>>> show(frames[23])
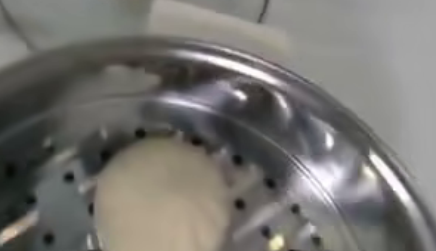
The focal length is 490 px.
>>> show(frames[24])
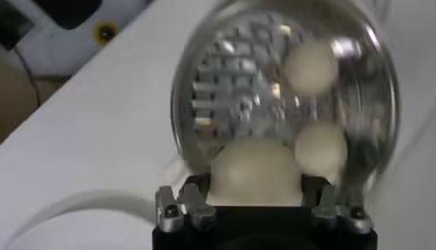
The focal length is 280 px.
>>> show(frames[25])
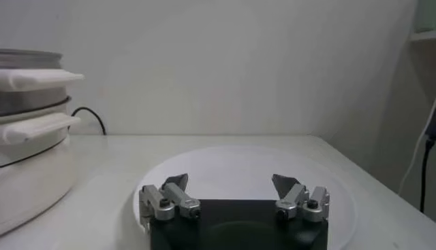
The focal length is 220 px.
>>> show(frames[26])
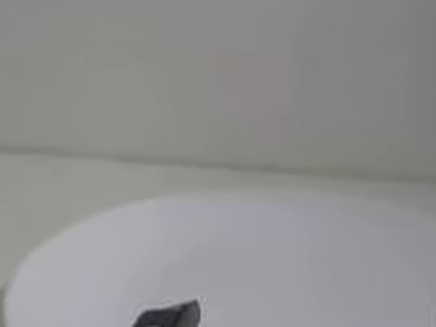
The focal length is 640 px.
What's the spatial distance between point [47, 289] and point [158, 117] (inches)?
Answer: Close to 13.6 inches.
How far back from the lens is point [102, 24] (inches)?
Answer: The camera is 25.6 inches from point [102, 24].
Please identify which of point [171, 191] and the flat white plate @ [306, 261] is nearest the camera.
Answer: That's the flat white plate @ [306, 261].
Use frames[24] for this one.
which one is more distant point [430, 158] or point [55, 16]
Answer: It would be point [55, 16].
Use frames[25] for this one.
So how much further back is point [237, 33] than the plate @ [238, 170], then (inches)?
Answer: It's 6.2 inches deeper.
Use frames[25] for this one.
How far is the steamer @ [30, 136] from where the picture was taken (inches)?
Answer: About 9.9 inches.
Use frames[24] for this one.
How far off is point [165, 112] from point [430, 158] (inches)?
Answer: I get 22.7 inches.
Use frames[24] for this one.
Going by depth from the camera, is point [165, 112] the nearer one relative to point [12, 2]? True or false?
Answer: True.
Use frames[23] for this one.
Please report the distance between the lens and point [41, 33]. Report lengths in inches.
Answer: Looks like 18.0 inches.
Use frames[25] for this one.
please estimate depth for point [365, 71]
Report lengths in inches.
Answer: About 24.4 inches from the camera.
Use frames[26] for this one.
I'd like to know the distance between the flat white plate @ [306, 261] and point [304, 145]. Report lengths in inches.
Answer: Around 10.0 inches.
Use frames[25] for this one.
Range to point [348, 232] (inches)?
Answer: I'd estimate 9.8 inches.
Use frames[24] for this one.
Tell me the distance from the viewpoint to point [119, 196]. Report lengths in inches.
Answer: The camera is 19.4 inches from point [119, 196].
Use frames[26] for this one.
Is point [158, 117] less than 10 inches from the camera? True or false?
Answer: False.
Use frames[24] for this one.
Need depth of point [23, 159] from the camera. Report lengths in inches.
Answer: 18.3 inches.
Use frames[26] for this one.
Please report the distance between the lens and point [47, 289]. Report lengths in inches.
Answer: About 13.6 inches from the camera.
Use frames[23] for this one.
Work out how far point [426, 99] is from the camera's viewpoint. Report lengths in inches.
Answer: It's roughly 22.0 inches from the lens.
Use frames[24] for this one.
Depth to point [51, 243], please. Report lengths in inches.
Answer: Roughly 18.5 inches.
